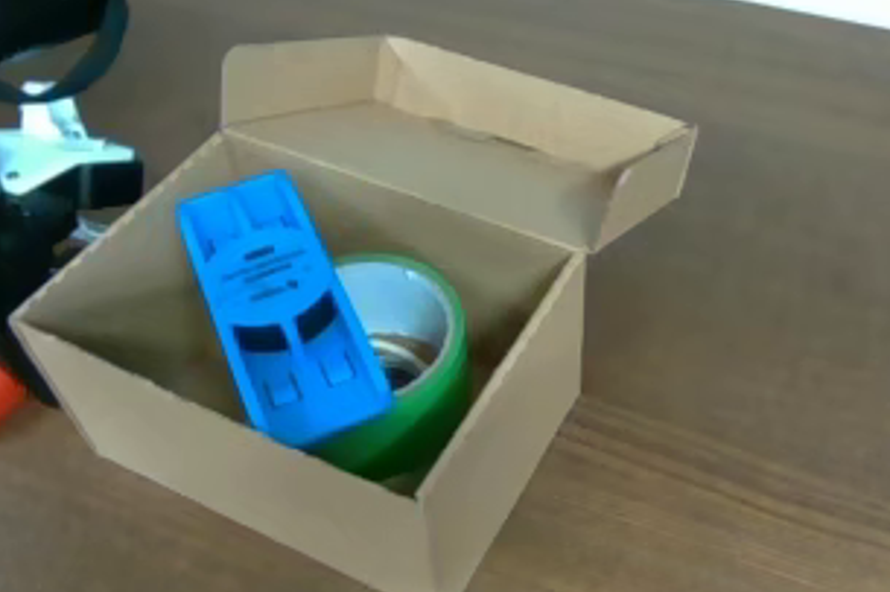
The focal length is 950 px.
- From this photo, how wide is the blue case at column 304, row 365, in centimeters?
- around 5 cm
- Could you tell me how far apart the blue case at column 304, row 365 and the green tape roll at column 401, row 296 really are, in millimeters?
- around 69 mm
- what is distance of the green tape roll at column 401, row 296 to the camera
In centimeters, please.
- around 43 cm
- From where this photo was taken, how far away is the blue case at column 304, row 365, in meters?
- around 0.37 m
